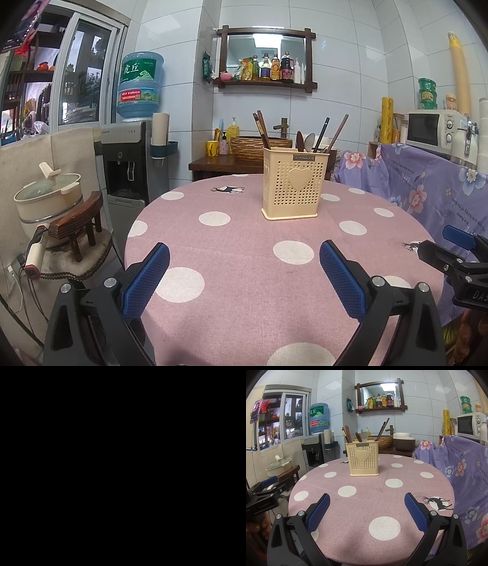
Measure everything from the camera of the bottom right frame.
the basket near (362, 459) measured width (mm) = 132
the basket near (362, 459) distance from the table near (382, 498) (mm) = 195
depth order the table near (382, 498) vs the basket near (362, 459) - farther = basket
